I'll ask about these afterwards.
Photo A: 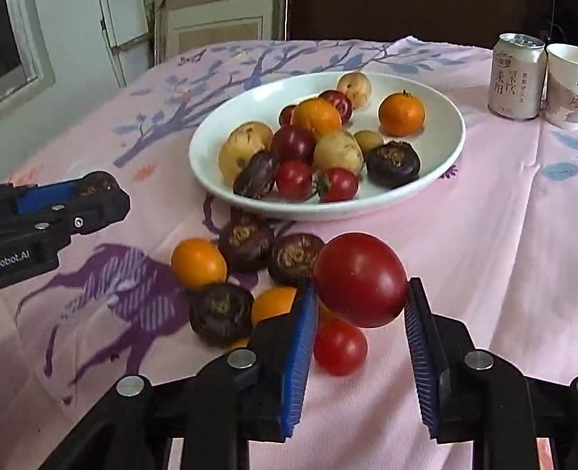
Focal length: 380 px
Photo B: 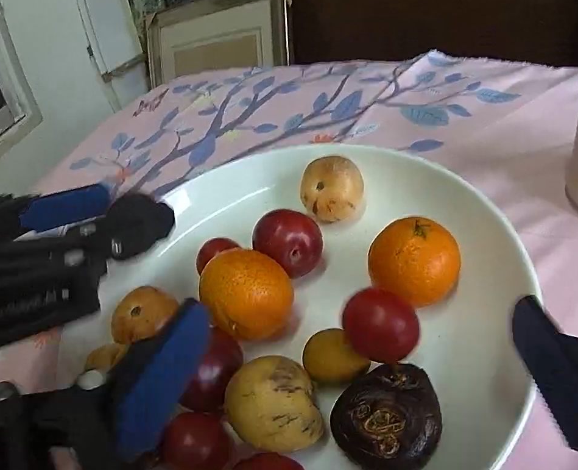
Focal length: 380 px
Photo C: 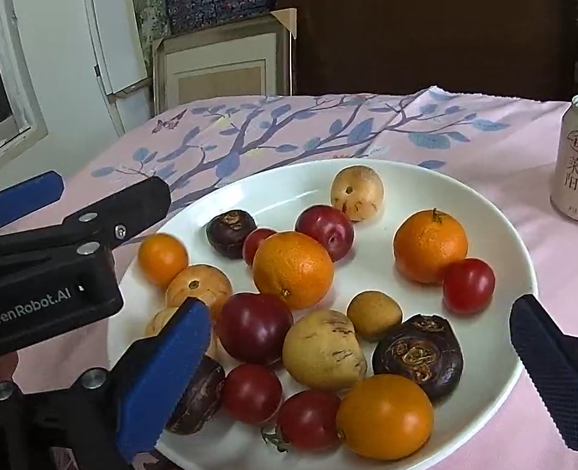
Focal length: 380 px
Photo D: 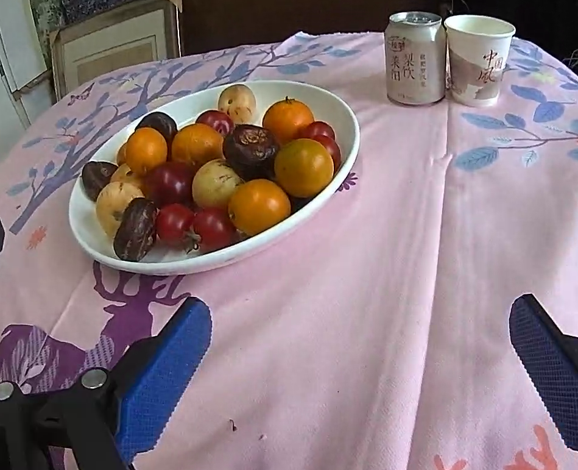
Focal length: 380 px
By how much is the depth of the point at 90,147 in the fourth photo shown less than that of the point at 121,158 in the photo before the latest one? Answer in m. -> 0.085
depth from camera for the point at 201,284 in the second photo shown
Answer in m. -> 0.179
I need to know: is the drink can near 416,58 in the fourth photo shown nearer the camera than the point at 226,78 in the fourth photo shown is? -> Yep
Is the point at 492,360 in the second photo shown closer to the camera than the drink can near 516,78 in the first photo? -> Yep
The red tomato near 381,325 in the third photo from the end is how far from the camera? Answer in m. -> 0.131
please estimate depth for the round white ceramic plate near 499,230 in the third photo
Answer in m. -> 0.202
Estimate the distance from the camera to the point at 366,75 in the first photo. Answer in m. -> 0.384
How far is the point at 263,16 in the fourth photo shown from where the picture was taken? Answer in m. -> 1.020
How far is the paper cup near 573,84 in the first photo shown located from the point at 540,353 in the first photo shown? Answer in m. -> 0.289
